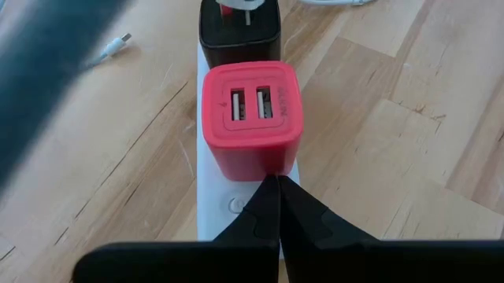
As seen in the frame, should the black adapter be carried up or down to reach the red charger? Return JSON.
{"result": "down"}
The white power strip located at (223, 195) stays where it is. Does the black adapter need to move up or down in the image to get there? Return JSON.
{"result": "down"}
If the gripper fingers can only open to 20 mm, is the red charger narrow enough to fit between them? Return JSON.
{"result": false}
